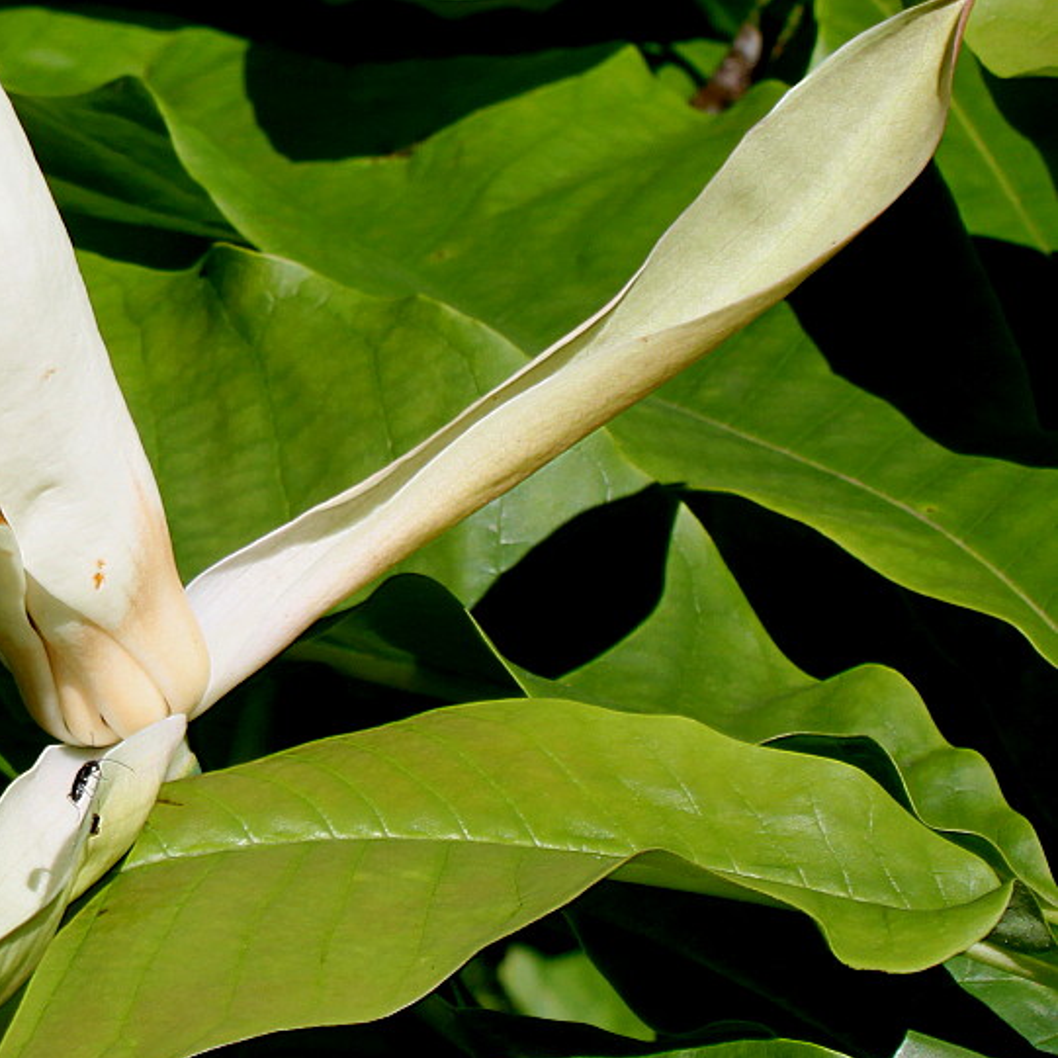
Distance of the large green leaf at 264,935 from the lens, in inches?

12.1 in

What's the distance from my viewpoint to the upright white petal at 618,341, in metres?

0.313 m

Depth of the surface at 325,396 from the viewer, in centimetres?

39.8 cm

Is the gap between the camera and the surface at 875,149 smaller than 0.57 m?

yes

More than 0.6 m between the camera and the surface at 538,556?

no

